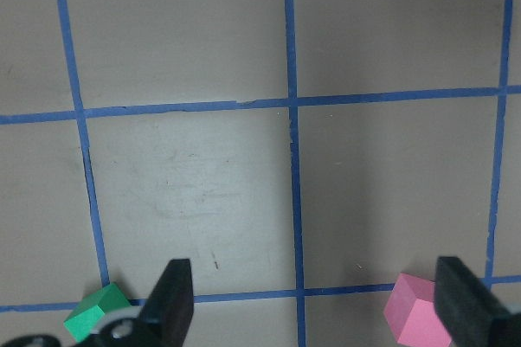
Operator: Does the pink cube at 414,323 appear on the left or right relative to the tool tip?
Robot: Right.
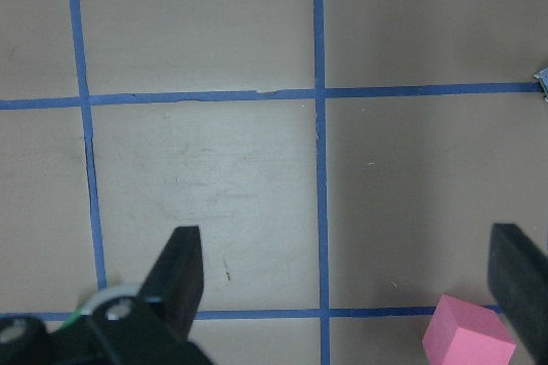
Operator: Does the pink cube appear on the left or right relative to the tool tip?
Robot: Right.
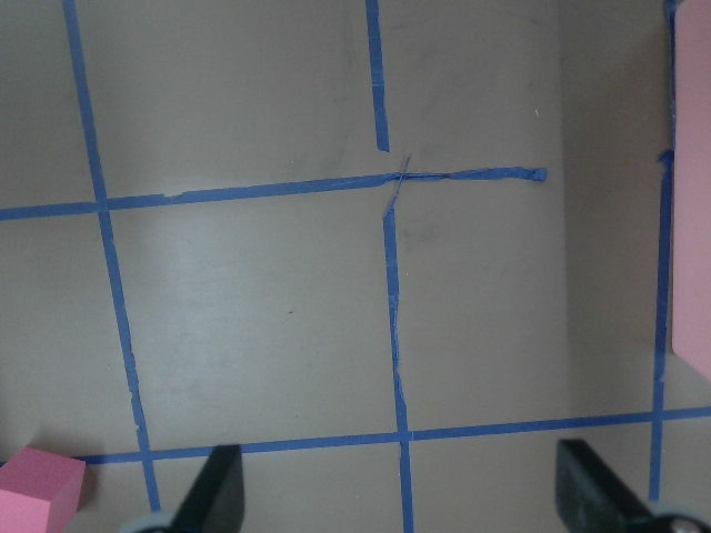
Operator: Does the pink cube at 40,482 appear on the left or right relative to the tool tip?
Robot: Left.
